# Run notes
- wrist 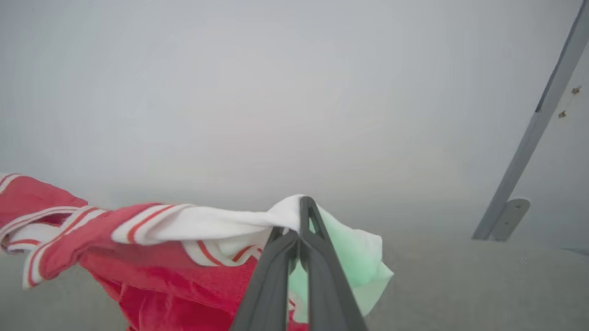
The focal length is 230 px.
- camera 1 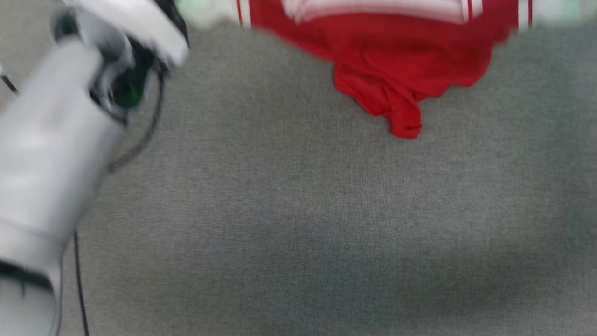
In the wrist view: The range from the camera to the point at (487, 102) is two hundred ninety-nine millimetres.
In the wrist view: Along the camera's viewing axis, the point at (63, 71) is four hundred two millimetres out.
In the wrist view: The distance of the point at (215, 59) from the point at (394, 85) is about two hundred sixty-one millimetres.
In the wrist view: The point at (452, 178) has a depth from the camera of three hundred eighty-six millimetres.
